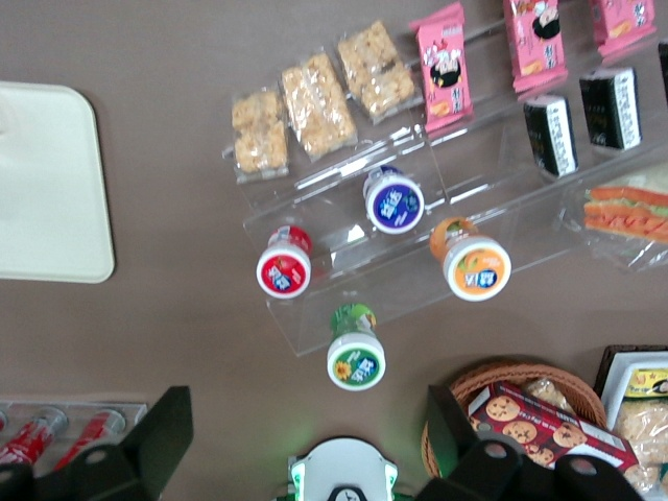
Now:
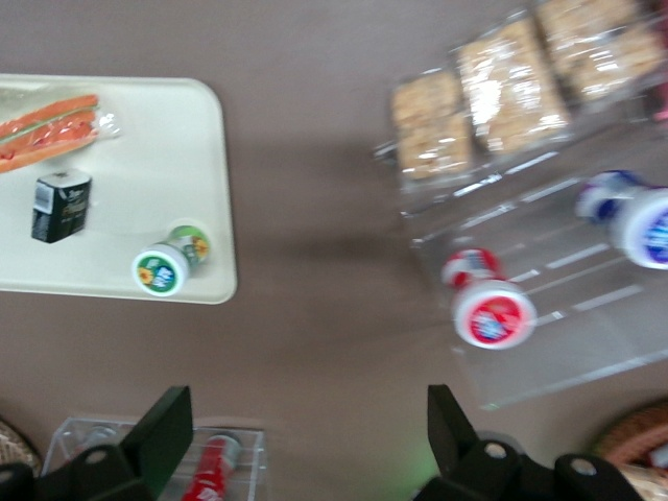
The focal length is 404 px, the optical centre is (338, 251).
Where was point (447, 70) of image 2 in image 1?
[274, 88]
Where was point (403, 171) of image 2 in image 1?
[237, 166]
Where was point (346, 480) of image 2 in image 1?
[225, 450]
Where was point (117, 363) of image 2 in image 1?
[3, 343]
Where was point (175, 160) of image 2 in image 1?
[56, 154]
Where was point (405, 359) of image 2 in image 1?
[266, 332]
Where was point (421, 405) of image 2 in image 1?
[284, 374]
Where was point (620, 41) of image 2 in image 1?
[387, 73]
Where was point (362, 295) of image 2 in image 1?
[224, 275]
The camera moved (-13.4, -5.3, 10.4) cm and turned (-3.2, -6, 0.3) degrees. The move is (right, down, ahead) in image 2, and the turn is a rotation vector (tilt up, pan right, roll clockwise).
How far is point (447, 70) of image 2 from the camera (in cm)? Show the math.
Same point in image 1: (274, 88)
Lens distortion: small
Without the rotation = (274, 88) rotated by (3.2, 6, -0.3) degrees = (315, 63)
Disparity in x = 315 - 447 = -132 px
Pixels from centre = 315 - 338 = -23 px
Depth = (focal length · move right - pixels from centre · move ahead) / disparity = (404 · (-13.4) - (-23) · 10.4) / (-132) = (-5413.6 - (-239.2)) / (-132) = -5174.4 / (-132) = 39.2 cm
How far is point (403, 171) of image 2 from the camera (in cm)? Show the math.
Same point in image 1: (237, 166)
Lens distortion: small
Without the rotation = (237, 166) rotated by (3.2, 6, -0.3) degrees = (279, 145)
Disparity in x = 279 - 403 = -124 px
Pixels from centre = 279 - 338 = -59 px
Depth = (focal length · move right - pixels from centre · move ahead) / disparity = (404 · (-13.4) - (-59) · 10.4) / (-124) = (-5413.6 - (-613.6)) / (-124) = -4800 / (-124) = 38.7 cm
